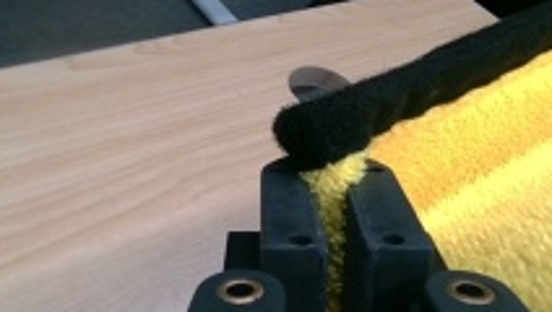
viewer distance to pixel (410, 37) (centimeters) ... 47.3
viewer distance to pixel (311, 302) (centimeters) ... 7.9
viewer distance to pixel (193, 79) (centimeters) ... 36.2
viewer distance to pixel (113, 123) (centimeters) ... 31.5
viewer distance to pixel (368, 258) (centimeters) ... 7.8
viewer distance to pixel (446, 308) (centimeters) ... 6.8
